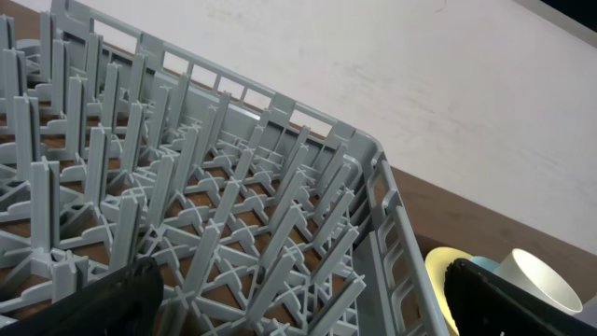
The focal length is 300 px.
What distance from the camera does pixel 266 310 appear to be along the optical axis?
255 millimetres

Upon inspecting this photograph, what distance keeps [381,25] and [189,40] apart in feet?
1.117

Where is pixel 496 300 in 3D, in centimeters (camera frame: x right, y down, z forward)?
(4.8, 3.2, 7.3)

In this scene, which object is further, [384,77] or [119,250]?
[384,77]

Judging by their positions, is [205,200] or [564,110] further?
[564,110]

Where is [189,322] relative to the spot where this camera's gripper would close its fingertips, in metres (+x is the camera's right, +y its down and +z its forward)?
(-0.083, 0.082, 0.131)

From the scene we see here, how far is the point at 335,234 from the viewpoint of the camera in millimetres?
366

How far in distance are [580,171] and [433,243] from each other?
1.430 feet

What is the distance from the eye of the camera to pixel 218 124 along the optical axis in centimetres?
41.8

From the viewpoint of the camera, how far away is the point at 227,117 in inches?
17.21

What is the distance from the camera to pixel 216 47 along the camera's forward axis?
54.7cm

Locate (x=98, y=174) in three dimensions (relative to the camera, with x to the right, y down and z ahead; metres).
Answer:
(-0.166, 0.004, 0.247)

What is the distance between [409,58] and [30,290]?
57.7 centimetres

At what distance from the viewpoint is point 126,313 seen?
0.081m

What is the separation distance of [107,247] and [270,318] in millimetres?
145

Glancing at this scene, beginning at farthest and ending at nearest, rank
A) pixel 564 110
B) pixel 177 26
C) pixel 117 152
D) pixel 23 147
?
pixel 564 110
pixel 177 26
pixel 117 152
pixel 23 147

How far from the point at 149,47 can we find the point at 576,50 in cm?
69.5

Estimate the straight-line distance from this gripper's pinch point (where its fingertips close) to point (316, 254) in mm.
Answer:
251

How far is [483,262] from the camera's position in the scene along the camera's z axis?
387mm

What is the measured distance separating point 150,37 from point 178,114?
105 mm

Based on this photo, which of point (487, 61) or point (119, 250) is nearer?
point (119, 250)

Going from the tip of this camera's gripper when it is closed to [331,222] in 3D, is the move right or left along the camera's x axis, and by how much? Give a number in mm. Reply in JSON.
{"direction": "right", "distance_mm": 34}

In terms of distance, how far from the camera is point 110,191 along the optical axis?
28.4 cm

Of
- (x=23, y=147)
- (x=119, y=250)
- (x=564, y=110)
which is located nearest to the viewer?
(x=119, y=250)

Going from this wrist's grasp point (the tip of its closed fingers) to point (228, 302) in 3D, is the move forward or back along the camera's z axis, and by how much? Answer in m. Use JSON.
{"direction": "forward", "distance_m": 0.155}

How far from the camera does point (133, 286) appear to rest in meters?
0.083

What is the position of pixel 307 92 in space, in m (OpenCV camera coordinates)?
(0.013, -0.145, 0.582)
